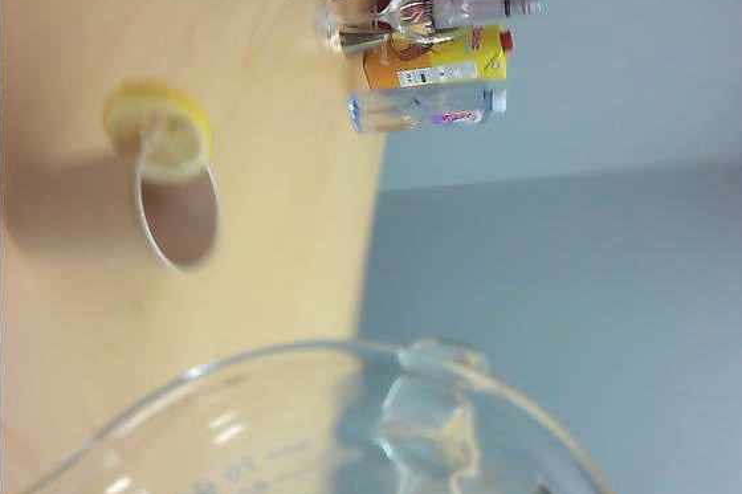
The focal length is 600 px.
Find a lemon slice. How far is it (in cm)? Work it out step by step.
Pixel: (154, 123)
Opposite edges: (137, 155), (189, 97)
Span in pixels = sqrt((189 - 137)^2 + (155 - 97)^2) = 78 px
True span ≈ 4.0 cm
Depth = focal length * true span / span in pixels = 600 * 4.0 / 78 = 30.8 cm
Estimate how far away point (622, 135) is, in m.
2.32
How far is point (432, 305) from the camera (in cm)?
216.1
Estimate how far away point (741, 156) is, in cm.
232.0
